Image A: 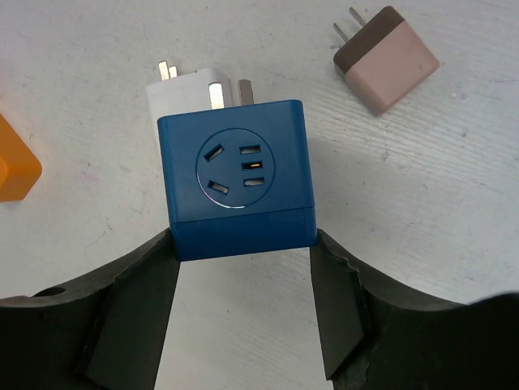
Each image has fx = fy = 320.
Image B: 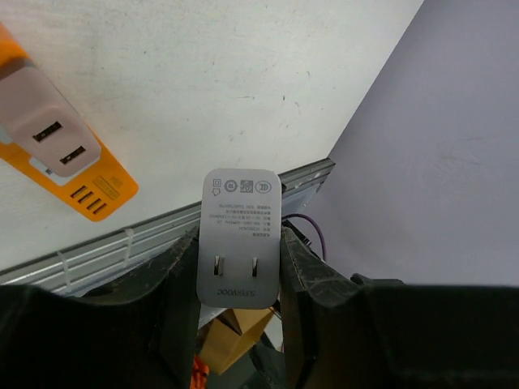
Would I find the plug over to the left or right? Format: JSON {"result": "left"}
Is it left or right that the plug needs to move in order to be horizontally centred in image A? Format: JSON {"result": "left"}
